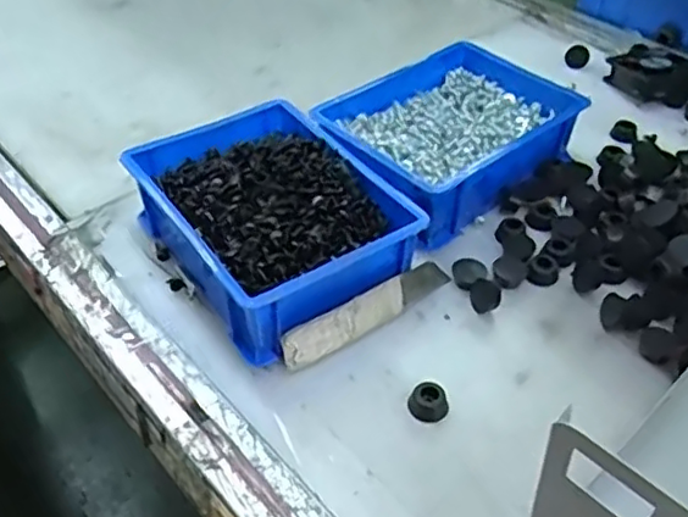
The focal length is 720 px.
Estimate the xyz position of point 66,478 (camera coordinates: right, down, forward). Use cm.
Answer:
(-47.0, 37.3, 121.1)

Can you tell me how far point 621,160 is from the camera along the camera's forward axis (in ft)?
1.965

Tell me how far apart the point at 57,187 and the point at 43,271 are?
4.09 inches

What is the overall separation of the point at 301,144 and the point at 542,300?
20.7 centimetres

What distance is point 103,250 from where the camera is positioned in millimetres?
543

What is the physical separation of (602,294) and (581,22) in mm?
441

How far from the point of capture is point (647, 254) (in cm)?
51.3

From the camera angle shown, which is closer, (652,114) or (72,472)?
(652,114)

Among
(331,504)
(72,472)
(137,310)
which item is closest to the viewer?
(331,504)

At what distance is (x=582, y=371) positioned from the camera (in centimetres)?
46.6

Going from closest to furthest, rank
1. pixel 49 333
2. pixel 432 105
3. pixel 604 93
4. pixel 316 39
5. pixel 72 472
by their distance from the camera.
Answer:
pixel 432 105, pixel 604 93, pixel 316 39, pixel 72 472, pixel 49 333

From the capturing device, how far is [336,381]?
1.513 feet

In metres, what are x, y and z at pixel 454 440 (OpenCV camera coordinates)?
(0.066, 0.110, 0.430)

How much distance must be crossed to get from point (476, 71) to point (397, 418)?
35.7 cm

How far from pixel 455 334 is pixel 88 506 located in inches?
36.79

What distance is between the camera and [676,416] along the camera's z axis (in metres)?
0.401

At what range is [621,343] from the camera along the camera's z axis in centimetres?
48.3

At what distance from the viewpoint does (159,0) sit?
838 millimetres

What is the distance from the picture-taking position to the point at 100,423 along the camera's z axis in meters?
1.246

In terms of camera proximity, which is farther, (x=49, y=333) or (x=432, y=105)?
(x=49, y=333)

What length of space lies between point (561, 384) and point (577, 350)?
3.3 cm

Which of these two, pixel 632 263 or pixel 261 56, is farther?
pixel 261 56

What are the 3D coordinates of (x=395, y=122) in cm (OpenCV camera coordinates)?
(4.4, -11.5, 60.7)
